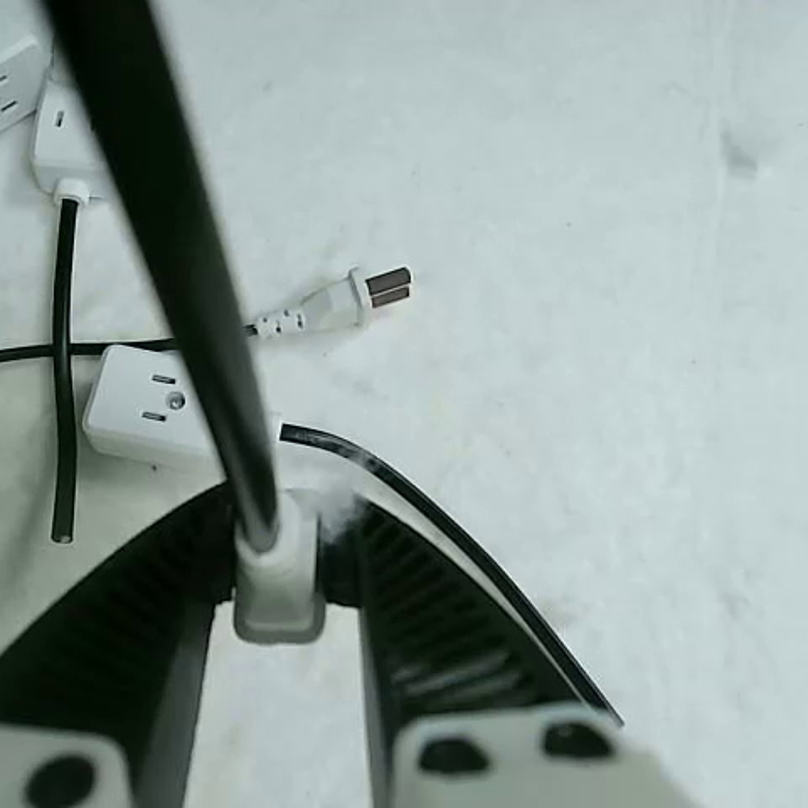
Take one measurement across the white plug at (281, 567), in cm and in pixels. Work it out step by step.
Physical size ~ 1.2 cm
Edges: (236, 567), (317, 567)
Size in the image = 317 - 236 = 81 px
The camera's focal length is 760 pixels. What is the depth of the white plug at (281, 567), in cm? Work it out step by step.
Distance = focal length * physical size / size in the image = 760 * 1.2 / 81 = 11.3 cm
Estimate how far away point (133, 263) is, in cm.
25.6
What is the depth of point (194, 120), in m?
0.282
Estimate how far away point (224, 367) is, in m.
0.080
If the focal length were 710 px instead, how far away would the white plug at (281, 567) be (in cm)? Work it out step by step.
Distance = focal length * physical size / size in the image = 710 * 1.2 / 81 = 10.5 cm
